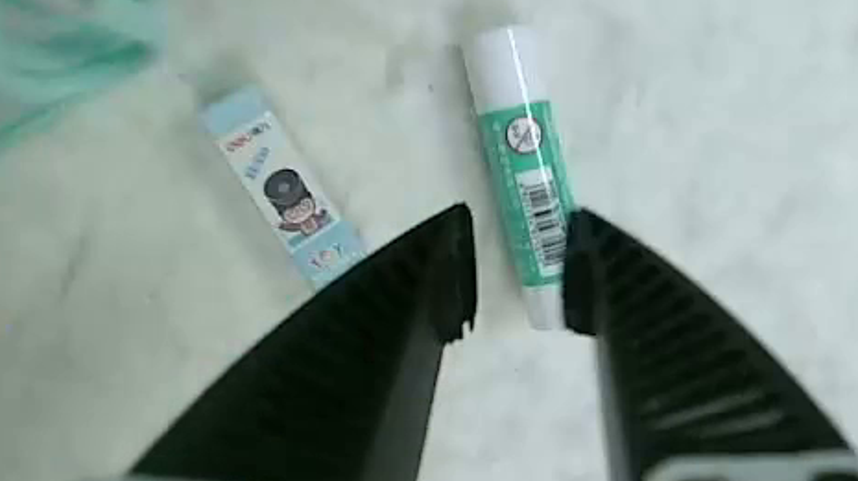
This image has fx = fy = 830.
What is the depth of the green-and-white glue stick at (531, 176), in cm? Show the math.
Physical size: about 2.1 cm
Endpoints: (494, 185), (566, 169)
Apparent size = sqrt((566 - 494)^2 + (185 - 169)^2) = 74 px
Depth = focal length * physical size / apparent size = 830 * 2.1 / 74 = 23.6 cm
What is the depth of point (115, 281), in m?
0.23
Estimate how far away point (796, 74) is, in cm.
24.2
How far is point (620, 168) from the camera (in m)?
0.24
